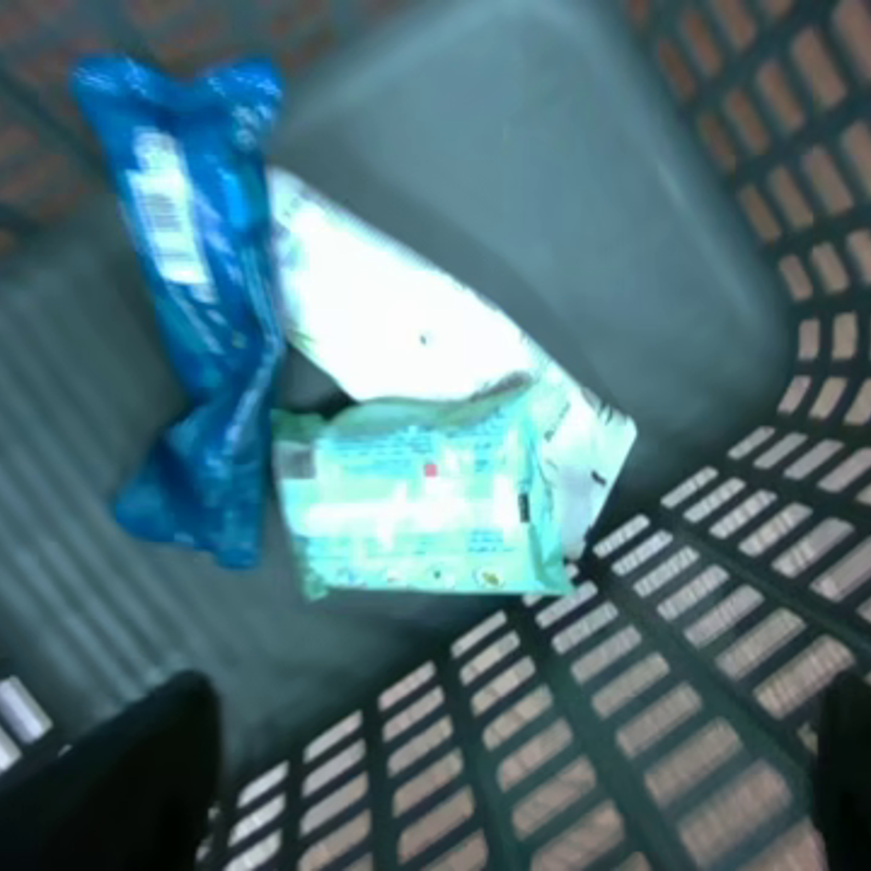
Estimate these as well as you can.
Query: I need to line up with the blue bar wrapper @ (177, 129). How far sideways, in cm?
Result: 10.4 centimetres left
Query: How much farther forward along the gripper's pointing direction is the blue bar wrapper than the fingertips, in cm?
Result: 19.5 centimetres
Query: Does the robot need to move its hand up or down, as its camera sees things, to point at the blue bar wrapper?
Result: Up
